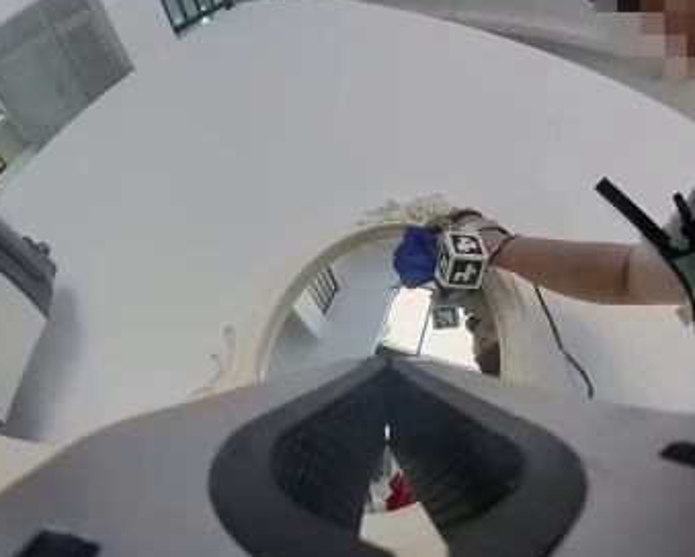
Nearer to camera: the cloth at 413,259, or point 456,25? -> the cloth at 413,259
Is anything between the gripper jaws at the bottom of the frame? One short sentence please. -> I can't see the jaws clearly gripping anything; there's just a small gap with something red and white visible through it.
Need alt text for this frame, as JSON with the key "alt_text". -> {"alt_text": "Wrist camera view of an arched mirror with an ornate pale frame on a white wall, with a person's arm reaching in from the right beside a cube with black and white markers."}
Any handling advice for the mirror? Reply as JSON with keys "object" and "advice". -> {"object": "mirror", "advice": "Use light pressure on the glass and avoid knocking the ornate frame."}
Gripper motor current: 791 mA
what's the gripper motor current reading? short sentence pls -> The gripper motor current reads 791 mA.
